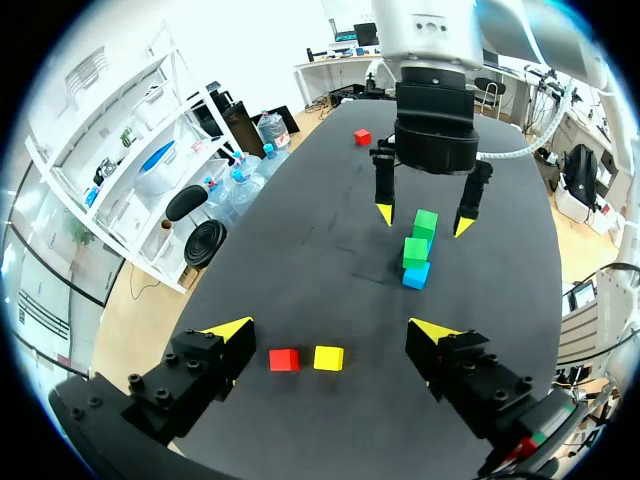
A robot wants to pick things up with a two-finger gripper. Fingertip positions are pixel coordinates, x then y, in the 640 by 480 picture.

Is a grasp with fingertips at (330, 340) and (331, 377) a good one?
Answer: Yes

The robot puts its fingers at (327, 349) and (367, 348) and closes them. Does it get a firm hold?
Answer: No

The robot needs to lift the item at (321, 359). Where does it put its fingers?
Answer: [[311, 357], [351, 360]]

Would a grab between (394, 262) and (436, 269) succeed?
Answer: Yes

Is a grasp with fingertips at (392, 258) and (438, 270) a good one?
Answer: Yes

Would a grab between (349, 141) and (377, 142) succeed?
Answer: Yes

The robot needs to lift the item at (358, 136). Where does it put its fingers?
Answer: [[352, 145], [373, 136]]

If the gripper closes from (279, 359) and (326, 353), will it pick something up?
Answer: No

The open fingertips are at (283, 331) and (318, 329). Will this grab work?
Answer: No

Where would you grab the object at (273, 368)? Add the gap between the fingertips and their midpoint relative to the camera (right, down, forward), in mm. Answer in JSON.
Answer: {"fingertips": [[277, 377], [300, 343]], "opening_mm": 62, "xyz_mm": [-57, 162, 256]}

